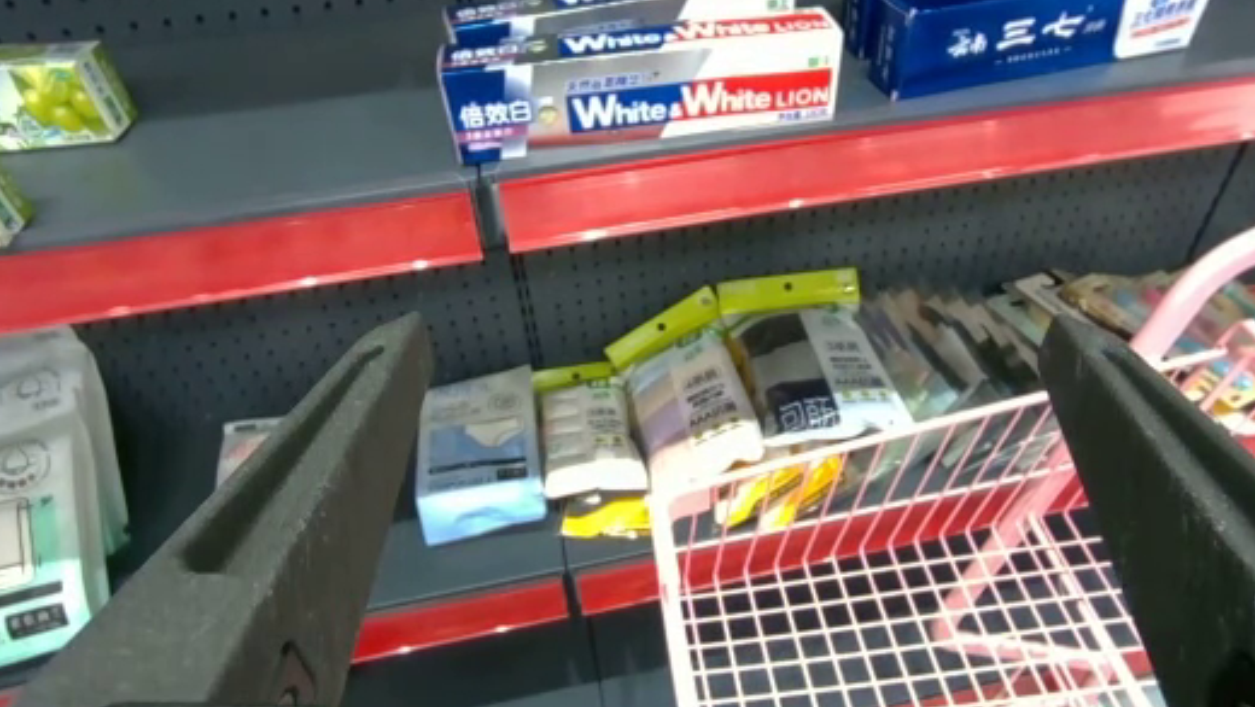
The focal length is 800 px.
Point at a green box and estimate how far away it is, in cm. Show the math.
Position in the image: (37, 95)
Opposite edges: (14, 48), (19, 149)
Apparent size = sqrt((19 - 14)**2 + (149 - 48)**2) = 101 px
Actual size ~ 6.0 cm
Distance = focal length * actual size / apparent size = 800 * 6.0 / 101 = 47.5 cm
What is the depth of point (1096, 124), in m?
0.51
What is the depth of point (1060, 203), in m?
0.97
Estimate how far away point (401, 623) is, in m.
0.73
